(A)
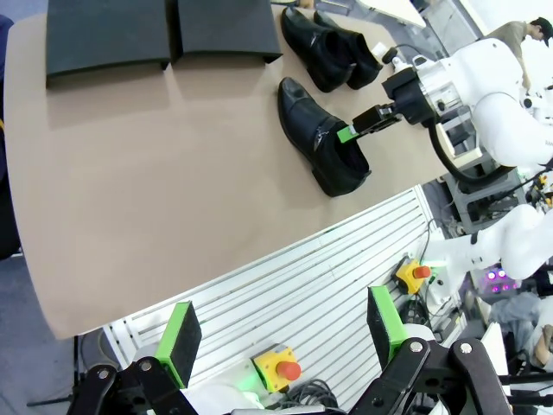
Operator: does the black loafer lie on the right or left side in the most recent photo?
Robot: Right.
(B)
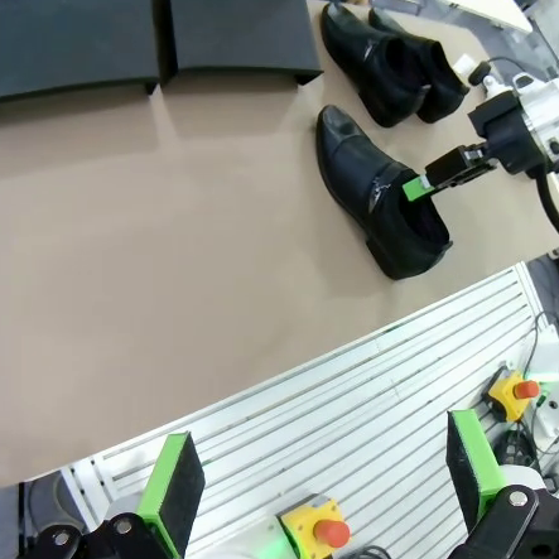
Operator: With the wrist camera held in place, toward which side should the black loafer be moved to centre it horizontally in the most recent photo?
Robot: Left.
